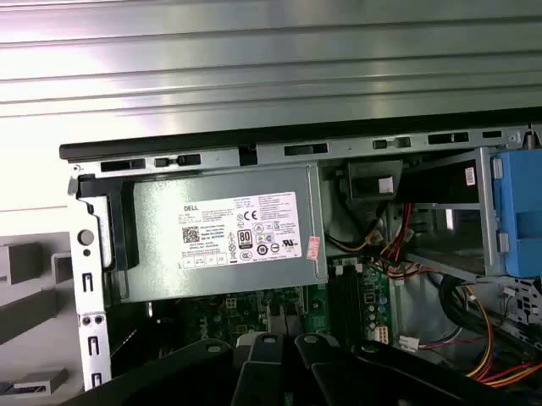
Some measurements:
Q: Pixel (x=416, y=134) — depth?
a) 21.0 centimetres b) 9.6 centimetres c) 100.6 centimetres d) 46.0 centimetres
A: a
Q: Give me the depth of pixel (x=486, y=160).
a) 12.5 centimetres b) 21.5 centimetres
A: b
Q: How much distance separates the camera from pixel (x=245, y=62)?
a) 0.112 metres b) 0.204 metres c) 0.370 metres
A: c
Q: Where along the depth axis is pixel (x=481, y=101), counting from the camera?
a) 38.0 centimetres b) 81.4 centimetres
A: a
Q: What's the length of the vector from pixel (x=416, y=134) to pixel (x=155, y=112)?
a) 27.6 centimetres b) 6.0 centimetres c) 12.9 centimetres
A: a
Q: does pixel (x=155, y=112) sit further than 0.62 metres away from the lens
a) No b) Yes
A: a
